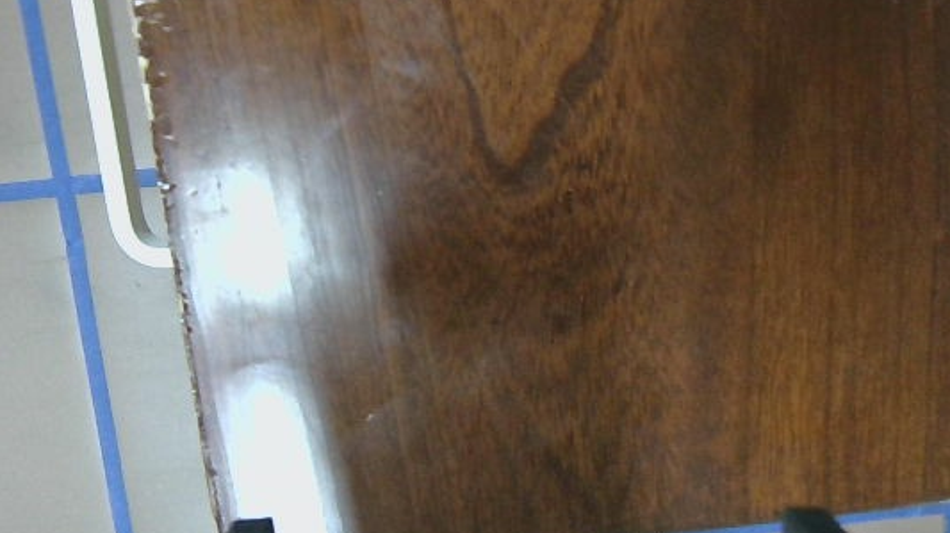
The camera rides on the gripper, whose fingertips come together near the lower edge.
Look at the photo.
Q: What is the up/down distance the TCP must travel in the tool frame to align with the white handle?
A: up by 4.0 cm
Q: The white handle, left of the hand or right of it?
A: left
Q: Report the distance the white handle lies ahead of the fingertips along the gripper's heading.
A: 13.7 cm
